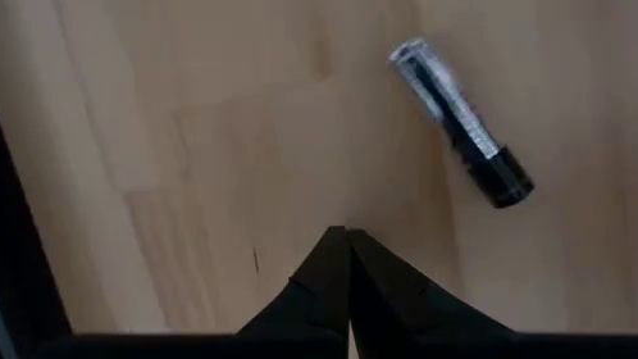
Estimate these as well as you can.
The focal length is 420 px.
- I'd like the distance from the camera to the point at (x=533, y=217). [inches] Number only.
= 3.5
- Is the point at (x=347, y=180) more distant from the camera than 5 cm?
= Yes
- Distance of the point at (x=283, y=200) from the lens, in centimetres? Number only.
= 10.4
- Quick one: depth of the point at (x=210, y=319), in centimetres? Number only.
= 11.6
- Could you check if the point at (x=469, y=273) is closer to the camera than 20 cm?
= Yes
